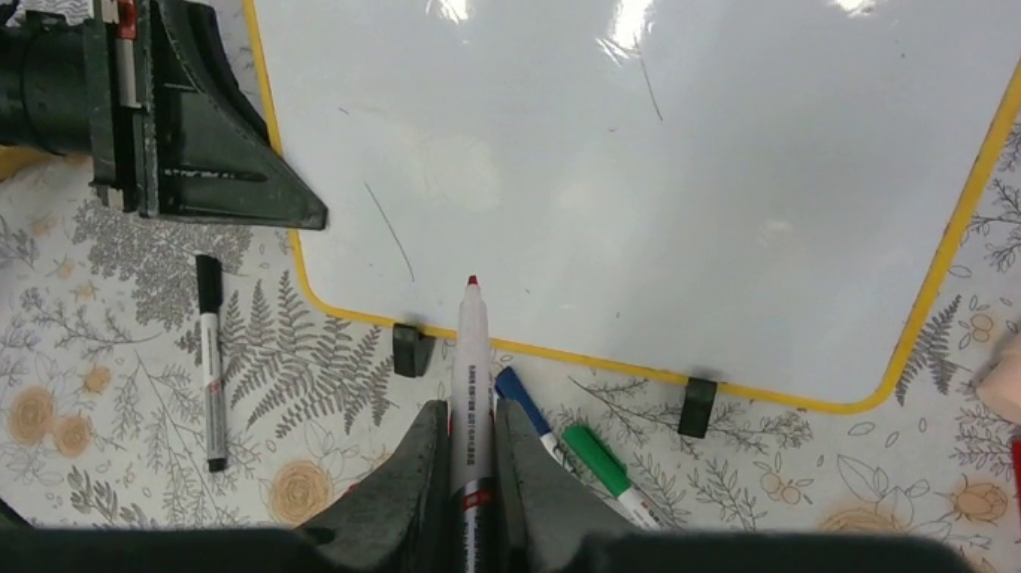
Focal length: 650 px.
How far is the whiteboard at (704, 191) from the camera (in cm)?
27.2
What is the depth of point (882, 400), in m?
0.285
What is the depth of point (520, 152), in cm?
27.3
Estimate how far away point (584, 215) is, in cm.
27.7
